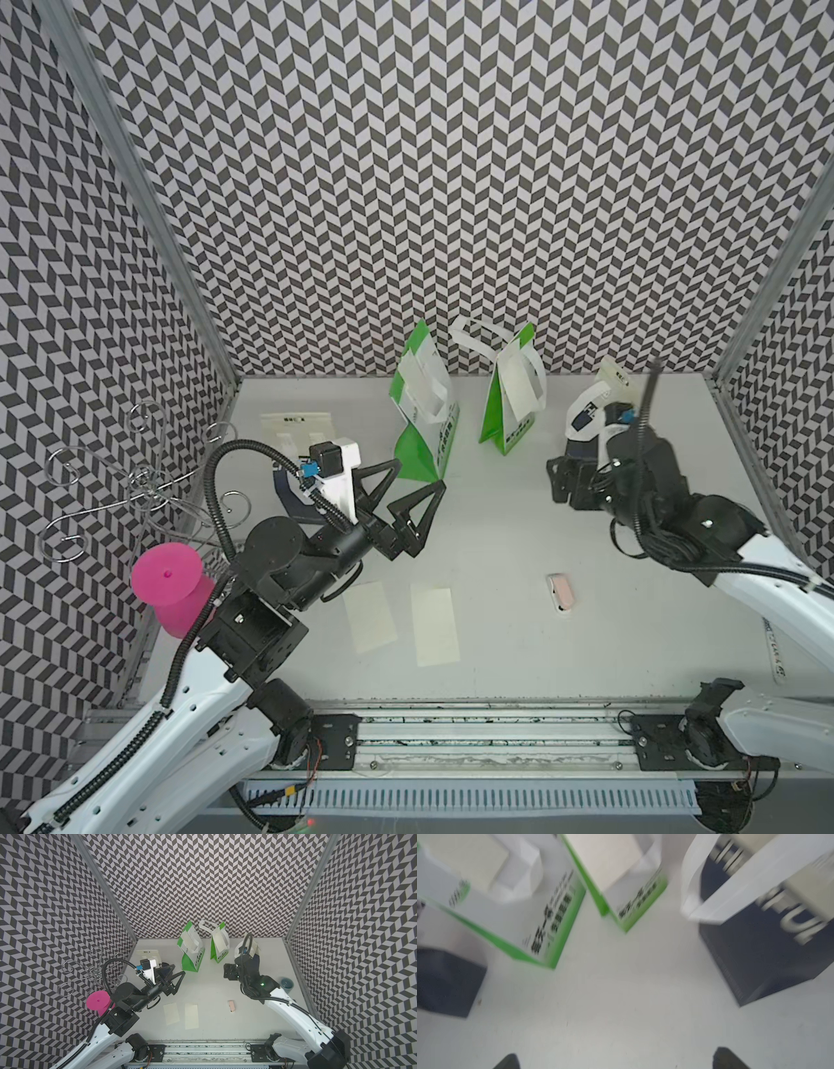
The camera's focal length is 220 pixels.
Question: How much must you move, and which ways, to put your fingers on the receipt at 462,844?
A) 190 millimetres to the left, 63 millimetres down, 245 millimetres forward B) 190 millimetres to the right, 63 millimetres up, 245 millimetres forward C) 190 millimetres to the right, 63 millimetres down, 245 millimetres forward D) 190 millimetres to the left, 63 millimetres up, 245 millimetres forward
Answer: D

